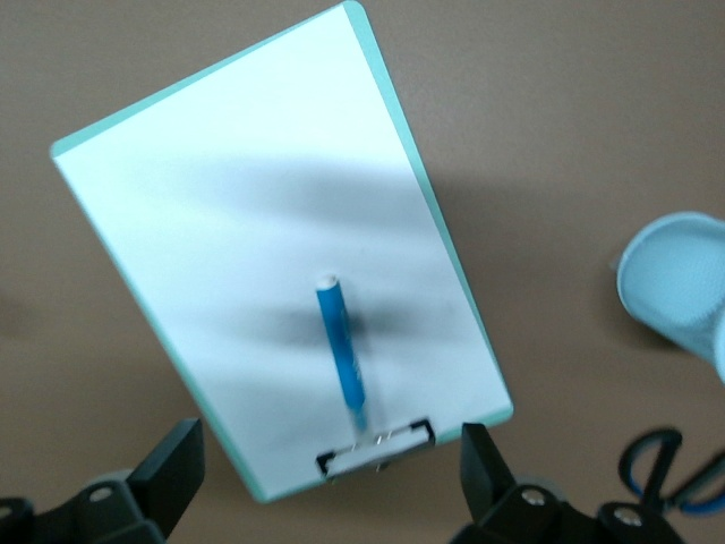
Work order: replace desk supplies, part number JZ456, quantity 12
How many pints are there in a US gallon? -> 8 pints
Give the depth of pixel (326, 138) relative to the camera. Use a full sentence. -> Pixel (326, 138) sits 281 millimetres from the camera.
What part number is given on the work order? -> JZ456
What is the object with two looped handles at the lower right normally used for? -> It is normally used for cutting things such as paper.
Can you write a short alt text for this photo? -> A blue marker lies on a clipboard between two black gripper fingers, with a light blue mesh cup and scissors off to the right.
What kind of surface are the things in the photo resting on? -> They are resting on a plain, flat brown surface.
